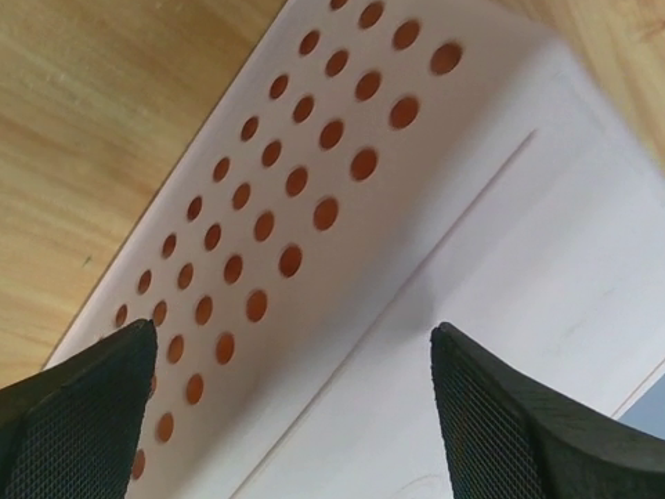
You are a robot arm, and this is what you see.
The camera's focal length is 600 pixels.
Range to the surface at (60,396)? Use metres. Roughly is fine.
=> 0.09
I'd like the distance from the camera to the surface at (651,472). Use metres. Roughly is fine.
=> 0.05
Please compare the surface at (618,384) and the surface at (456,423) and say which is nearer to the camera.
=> surface at (456,423)
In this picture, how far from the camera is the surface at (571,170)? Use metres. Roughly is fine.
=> 0.14
